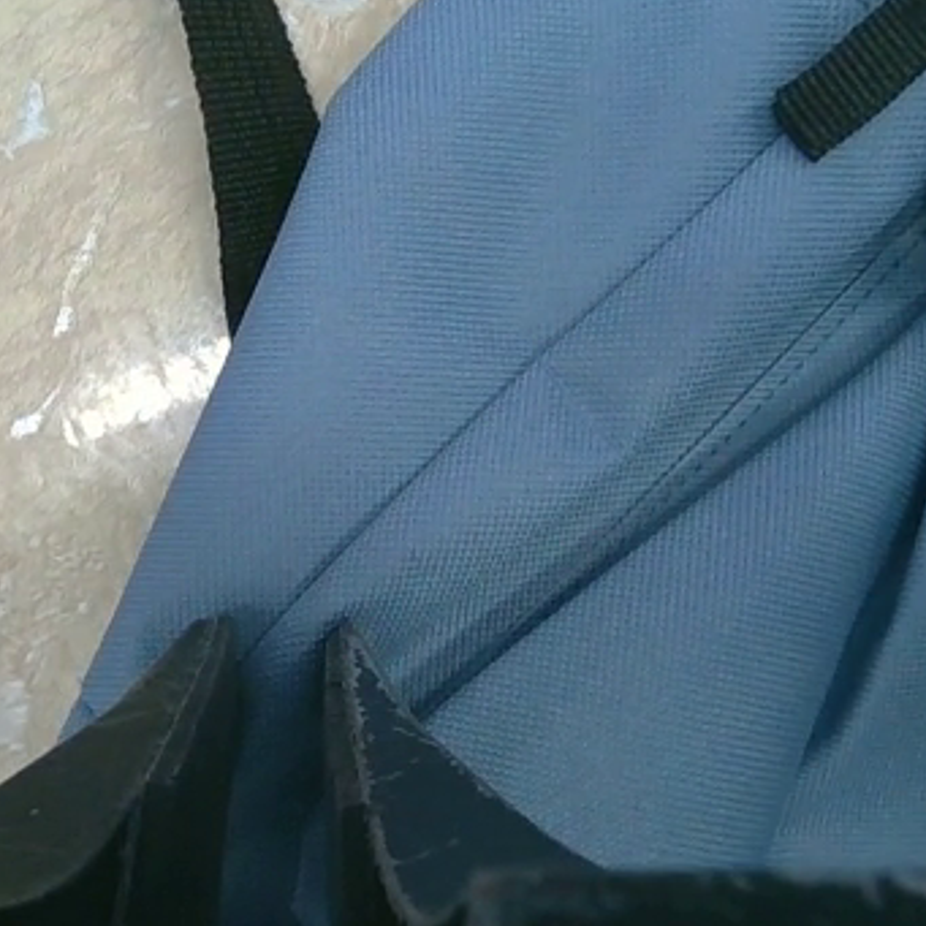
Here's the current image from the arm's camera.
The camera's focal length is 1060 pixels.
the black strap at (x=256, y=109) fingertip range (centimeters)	8.0
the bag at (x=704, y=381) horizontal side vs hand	right
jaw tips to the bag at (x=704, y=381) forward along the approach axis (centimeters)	2.9
